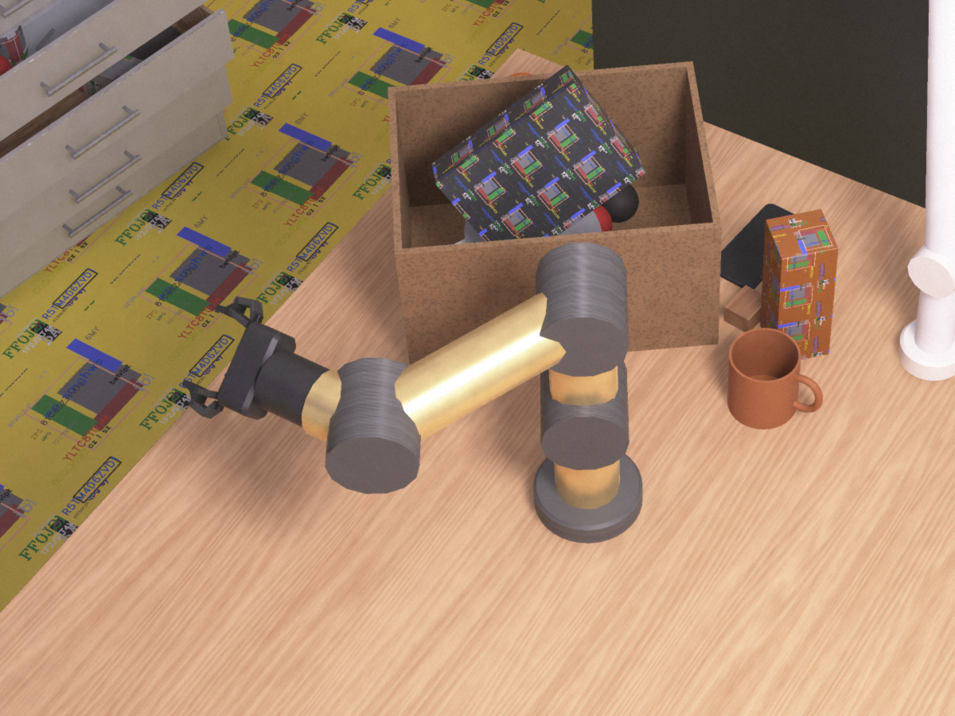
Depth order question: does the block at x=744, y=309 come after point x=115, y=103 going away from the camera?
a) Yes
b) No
b
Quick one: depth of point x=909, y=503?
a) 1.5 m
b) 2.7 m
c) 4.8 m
b
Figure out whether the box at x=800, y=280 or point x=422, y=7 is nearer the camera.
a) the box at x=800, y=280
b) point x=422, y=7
a
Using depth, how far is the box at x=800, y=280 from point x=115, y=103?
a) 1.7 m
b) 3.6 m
a
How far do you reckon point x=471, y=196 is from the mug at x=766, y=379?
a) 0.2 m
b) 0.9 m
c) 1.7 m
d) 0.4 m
d
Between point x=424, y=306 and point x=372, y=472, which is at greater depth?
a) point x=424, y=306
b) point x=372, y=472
a
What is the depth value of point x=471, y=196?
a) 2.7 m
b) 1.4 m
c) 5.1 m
a
